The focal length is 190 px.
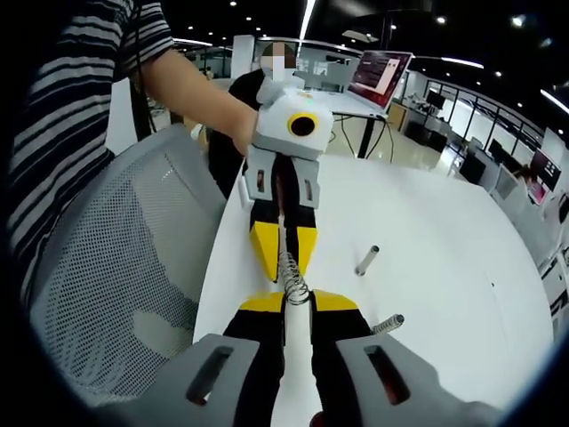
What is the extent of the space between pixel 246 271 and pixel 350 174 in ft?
1.219

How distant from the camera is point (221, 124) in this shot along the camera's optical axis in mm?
242

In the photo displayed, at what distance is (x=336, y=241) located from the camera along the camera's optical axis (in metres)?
0.305

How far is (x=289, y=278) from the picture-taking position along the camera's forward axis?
0.442 feet

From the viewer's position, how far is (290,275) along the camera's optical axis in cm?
13.6

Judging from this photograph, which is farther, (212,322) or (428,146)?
(428,146)

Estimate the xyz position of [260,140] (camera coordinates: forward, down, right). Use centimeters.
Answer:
(17.4, -7.0, -3.1)

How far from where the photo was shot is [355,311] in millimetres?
77

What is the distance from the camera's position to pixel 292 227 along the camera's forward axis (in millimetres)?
172

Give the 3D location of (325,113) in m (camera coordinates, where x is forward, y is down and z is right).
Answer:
(0.157, -0.091, 0.031)

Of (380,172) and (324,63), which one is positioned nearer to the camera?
(380,172)

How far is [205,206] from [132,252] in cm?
16.0

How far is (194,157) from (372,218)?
1.163 ft

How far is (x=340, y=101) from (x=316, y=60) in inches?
195.59

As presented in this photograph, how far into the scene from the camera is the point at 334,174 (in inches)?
18.60

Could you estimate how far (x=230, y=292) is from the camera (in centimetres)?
22.2

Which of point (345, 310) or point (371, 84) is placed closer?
point (345, 310)

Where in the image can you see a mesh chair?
(116, 268)
